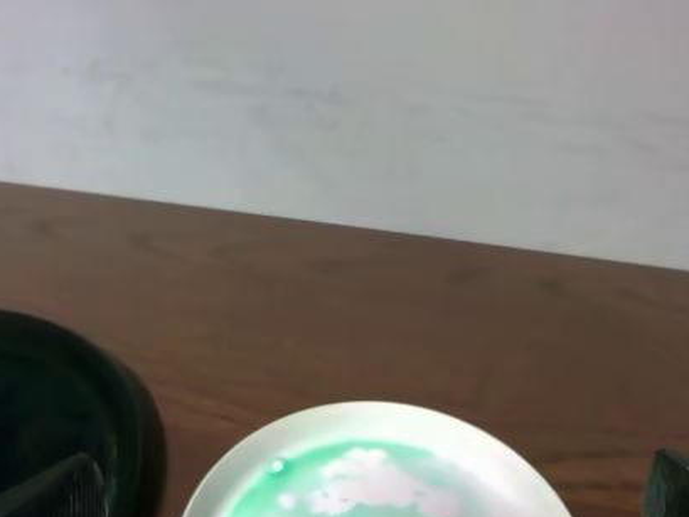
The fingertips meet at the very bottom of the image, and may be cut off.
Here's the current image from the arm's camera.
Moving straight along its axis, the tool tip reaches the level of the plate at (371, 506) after 0.141 m.
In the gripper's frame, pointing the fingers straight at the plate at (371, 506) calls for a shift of 0.003 m right and 0.143 m down.
